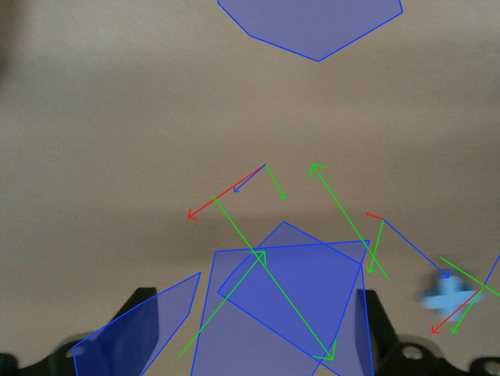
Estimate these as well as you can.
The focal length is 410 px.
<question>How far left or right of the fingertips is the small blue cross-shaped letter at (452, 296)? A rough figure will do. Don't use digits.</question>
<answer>one hundred seven millimetres to the right</answer>
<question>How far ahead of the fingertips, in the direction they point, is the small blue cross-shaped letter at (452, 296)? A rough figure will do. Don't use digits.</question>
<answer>sixty-five millimetres</answer>
